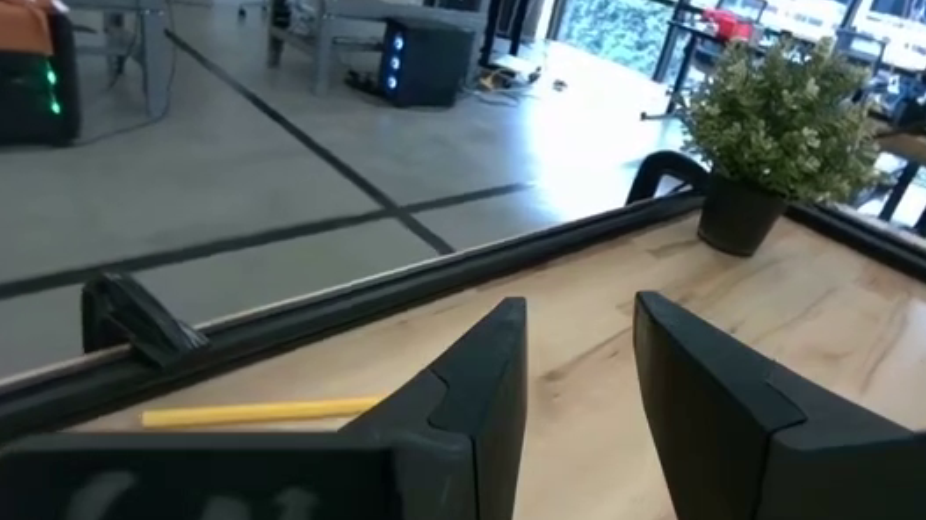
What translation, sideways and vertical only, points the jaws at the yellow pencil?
5.5 inches to the left, then 5.0 inches down
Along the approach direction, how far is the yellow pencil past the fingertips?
approx. 5.2 inches
